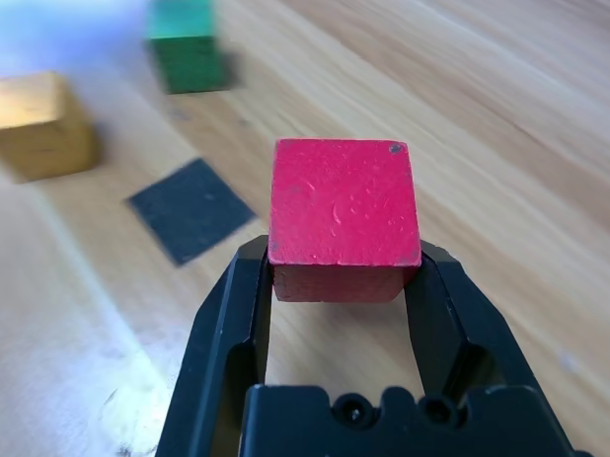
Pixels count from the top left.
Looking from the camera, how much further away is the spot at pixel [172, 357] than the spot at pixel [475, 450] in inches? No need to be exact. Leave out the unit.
5

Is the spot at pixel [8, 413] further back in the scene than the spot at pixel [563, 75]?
no

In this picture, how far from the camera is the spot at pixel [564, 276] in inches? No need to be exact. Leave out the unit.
8

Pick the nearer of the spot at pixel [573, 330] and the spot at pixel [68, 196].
spot at pixel [573, 330]

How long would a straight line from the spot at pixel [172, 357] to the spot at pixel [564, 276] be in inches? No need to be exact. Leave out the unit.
8

